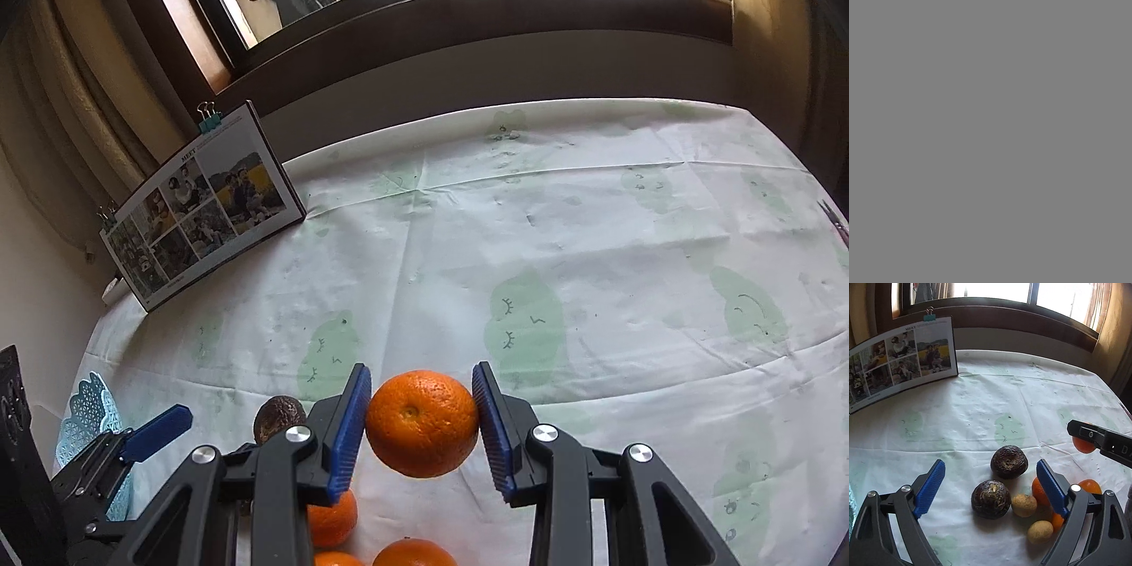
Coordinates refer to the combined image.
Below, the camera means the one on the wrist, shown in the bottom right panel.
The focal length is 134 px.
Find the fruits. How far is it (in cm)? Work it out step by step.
Location: (1008, 464)
Edge pixels: (993, 472), (1023, 452)
Span in the image = √((1023 − 993)² + (472 − 452)²) = 36 px
True span ≈ 4.0 cm
Distance from the camera = focal length × true span / span in the image = 134 × 4.0 / 36 = 14.9 cm
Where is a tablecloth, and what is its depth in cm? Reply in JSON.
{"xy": [969, 404], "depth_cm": 22.2}
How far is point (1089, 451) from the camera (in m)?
0.127
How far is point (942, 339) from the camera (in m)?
0.224
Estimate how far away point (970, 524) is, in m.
0.110
